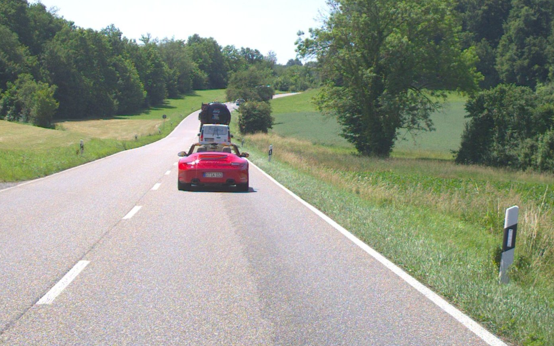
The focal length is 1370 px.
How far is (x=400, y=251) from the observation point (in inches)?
679

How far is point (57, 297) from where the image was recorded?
41.7ft

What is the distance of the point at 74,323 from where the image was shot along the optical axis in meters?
11.0

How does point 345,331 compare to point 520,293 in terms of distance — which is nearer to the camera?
point 345,331

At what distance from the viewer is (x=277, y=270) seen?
1527cm

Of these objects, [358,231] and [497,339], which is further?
[358,231]

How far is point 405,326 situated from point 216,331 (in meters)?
1.55

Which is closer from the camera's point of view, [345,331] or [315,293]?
[345,331]

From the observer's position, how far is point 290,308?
12.0 meters

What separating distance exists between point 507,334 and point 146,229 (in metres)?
11.1

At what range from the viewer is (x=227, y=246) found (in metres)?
18.2

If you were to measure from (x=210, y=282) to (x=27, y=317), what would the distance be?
10.1 ft

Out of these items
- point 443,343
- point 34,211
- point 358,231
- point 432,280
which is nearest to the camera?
point 443,343

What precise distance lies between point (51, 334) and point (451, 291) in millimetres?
4447

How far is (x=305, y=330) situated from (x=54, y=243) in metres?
8.47

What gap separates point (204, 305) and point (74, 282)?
7.58ft

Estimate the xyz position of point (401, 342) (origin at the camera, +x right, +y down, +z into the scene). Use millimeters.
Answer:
(922, 1240, 10143)

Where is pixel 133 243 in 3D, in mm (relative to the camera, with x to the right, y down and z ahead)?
(-1955, 952, 18688)

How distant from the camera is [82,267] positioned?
50.4 ft

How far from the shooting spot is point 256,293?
13177 millimetres

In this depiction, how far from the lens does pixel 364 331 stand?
34.9 feet

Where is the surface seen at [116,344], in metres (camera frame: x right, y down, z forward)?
(-1.16, 1.23, 9.89)

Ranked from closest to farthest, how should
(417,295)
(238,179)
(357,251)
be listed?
(417,295) → (357,251) → (238,179)
